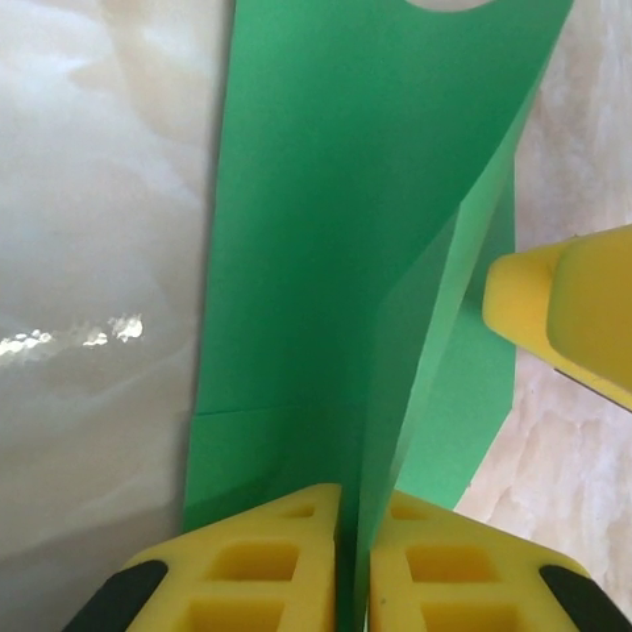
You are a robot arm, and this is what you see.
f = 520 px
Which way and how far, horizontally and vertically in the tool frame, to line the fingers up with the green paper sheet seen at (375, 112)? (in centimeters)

Shift 0.4 cm right and 6.3 cm up.

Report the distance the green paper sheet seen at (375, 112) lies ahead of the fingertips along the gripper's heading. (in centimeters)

Around 5.3 cm forward.

